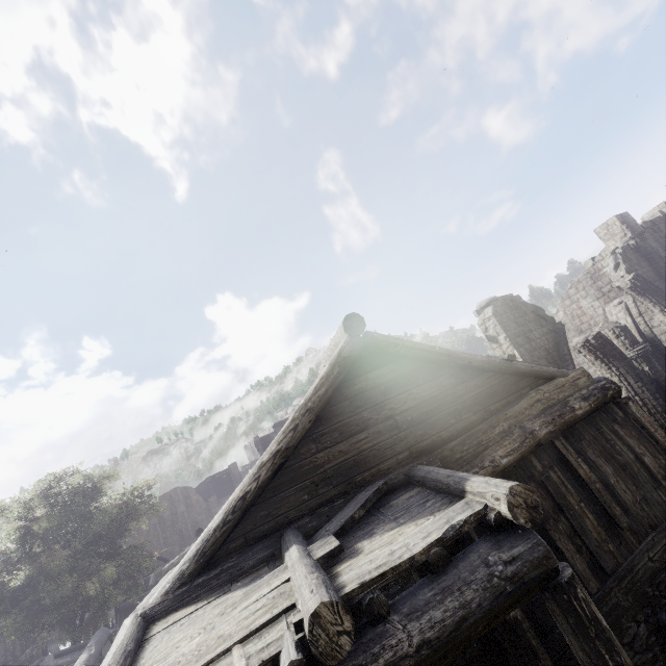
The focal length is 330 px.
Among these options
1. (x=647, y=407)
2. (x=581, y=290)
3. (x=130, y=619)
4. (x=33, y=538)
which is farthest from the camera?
(x=581, y=290)

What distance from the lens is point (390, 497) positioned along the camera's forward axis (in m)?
5.23

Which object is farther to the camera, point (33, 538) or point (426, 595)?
point (33, 538)

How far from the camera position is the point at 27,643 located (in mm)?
22344

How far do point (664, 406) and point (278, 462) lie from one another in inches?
578

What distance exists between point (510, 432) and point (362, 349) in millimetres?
3177

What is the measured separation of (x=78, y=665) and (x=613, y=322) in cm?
2336

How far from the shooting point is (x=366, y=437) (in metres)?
5.84

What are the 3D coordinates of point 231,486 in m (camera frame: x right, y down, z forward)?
(-20.64, 31.23, 67.75)

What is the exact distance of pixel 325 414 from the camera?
5816 mm

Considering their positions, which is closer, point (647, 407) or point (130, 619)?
point (130, 619)

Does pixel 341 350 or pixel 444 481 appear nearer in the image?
pixel 444 481

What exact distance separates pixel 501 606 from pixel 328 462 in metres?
3.00

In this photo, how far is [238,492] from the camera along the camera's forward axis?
5.11 metres

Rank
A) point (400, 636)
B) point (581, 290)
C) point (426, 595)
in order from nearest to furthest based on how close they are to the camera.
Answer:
1. point (400, 636)
2. point (426, 595)
3. point (581, 290)

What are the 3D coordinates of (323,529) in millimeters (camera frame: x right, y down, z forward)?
(-143, 2842, 4824)

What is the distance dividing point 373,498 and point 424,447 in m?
1.54

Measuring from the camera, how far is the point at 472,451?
6012 millimetres

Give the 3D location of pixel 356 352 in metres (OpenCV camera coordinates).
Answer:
(0.43, 0.35, 6.09)

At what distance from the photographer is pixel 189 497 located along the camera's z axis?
57.3m

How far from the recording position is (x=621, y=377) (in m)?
12.6

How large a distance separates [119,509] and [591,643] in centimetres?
2151

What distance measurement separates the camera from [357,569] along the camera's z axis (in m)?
3.55
